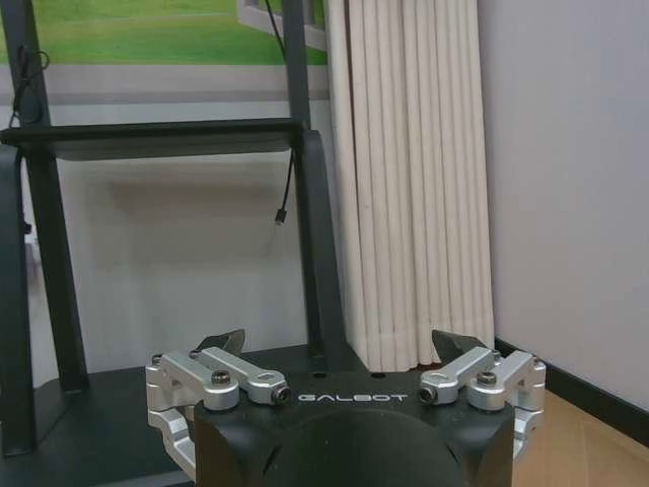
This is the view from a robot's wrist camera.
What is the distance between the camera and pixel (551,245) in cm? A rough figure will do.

From the viewpoint of this photo, pixel (551,245) is 83 cm away.

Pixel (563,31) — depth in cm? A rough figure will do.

The distance from the camera to pixel (563,31) is 75 cm.

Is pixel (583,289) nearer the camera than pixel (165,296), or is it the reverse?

For pixel (583,289) versus pixel (165,296), closer to the camera is pixel (583,289).

